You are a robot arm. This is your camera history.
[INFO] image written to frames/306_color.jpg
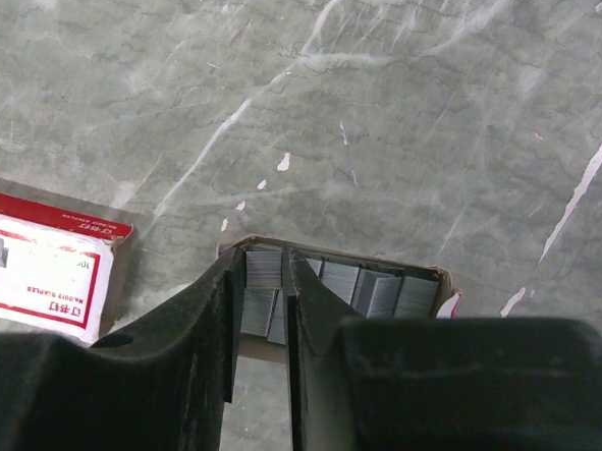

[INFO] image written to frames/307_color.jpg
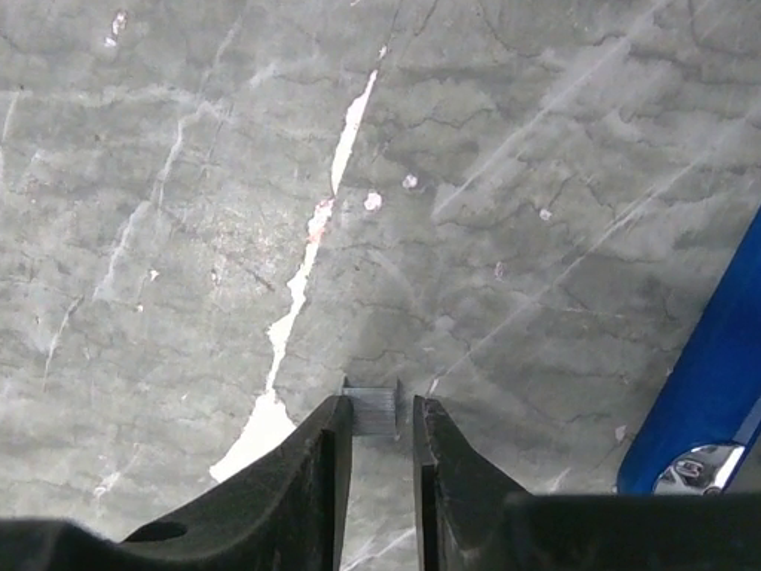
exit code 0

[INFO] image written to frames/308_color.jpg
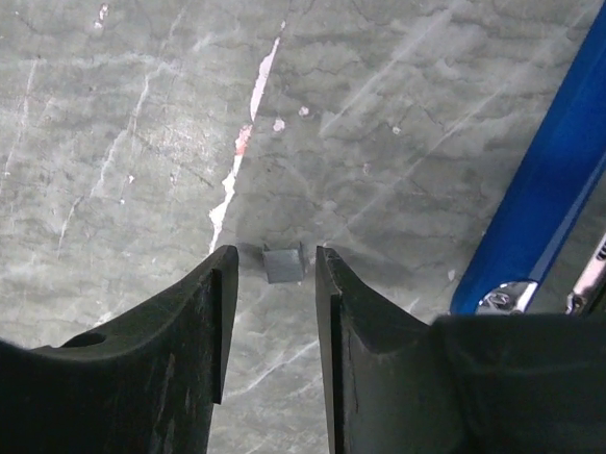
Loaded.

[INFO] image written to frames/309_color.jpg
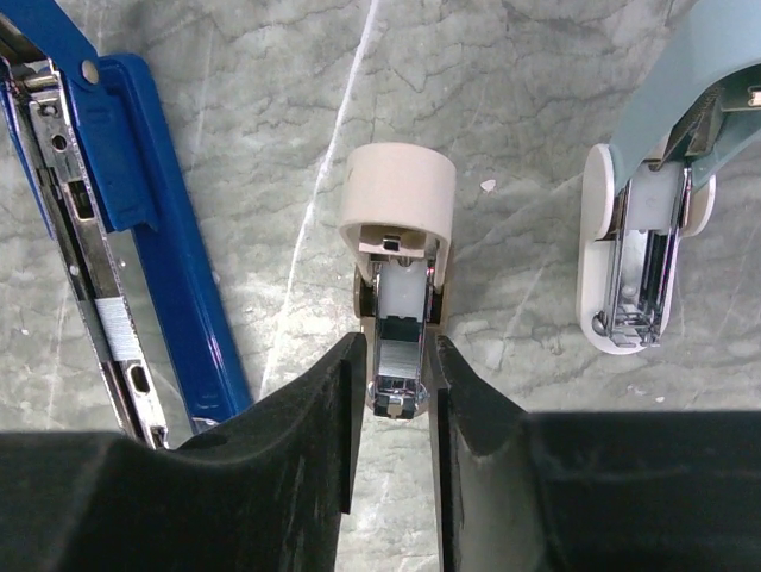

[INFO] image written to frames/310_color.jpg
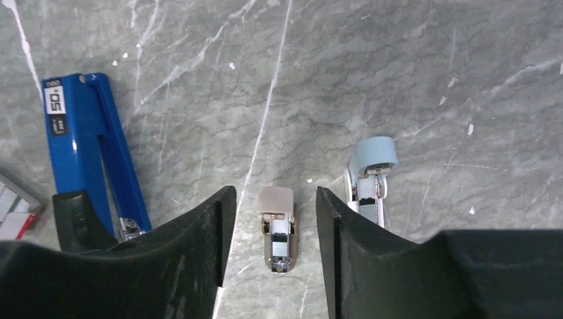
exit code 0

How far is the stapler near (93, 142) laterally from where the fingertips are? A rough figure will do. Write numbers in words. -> fourteen centimetres to the left
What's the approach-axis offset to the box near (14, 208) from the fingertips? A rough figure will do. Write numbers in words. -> five centimetres
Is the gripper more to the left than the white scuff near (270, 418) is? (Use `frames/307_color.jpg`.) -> no
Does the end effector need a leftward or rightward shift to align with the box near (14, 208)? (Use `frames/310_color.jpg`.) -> left
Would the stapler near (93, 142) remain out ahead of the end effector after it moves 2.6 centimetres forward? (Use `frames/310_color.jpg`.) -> yes
